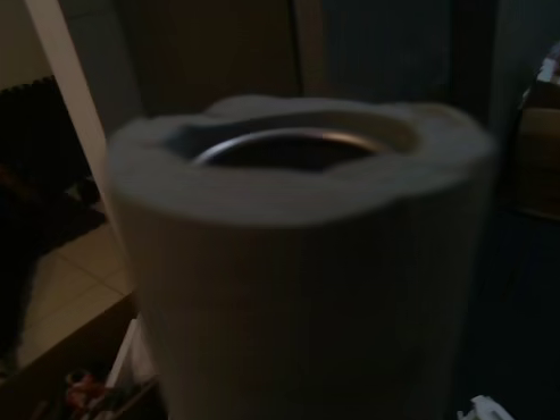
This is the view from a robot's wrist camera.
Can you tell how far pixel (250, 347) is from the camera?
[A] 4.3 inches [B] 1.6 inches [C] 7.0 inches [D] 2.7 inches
D

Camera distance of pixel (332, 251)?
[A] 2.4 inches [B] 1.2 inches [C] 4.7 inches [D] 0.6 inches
A

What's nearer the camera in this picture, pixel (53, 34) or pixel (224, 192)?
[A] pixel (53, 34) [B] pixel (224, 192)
B

